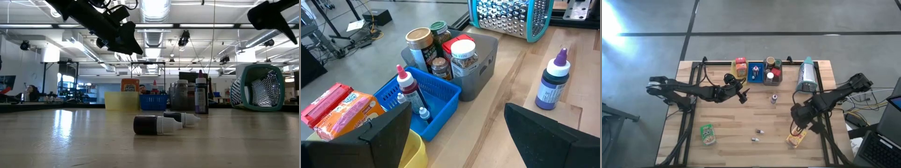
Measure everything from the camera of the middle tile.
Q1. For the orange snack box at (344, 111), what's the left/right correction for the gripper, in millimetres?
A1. Best guess: 141 millimetres left.

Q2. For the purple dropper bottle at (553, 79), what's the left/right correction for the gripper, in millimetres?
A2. Best guess: 155 millimetres right.

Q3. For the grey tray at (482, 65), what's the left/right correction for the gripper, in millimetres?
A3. Best guess: 62 millimetres right.

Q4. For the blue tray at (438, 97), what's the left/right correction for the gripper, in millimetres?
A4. Best guess: 23 millimetres left.

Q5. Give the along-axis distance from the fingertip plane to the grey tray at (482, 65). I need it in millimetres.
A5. Looks like 197 millimetres.

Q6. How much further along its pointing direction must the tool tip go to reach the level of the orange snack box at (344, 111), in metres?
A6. Around 0.084 metres to go.

